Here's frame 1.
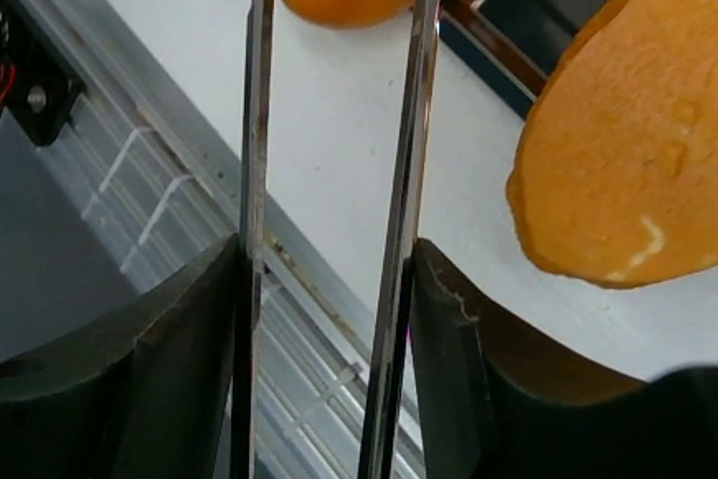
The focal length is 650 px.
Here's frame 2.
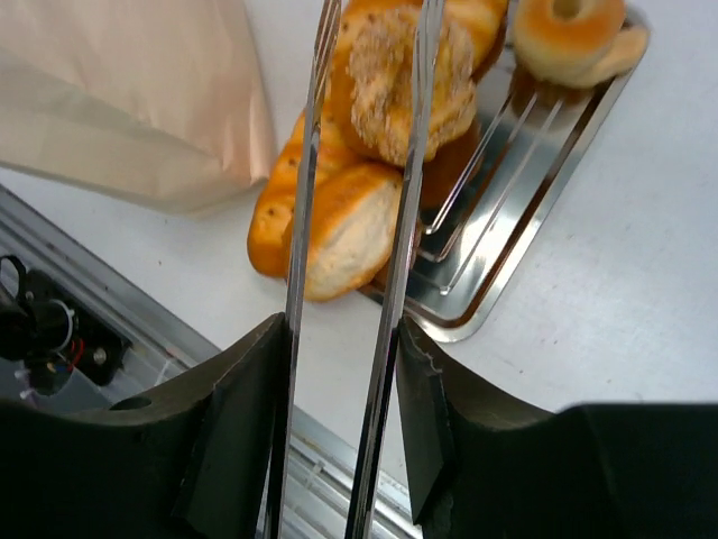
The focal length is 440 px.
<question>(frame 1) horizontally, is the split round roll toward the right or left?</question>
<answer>right</answer>
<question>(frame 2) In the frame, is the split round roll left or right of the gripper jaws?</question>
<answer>right</answer>
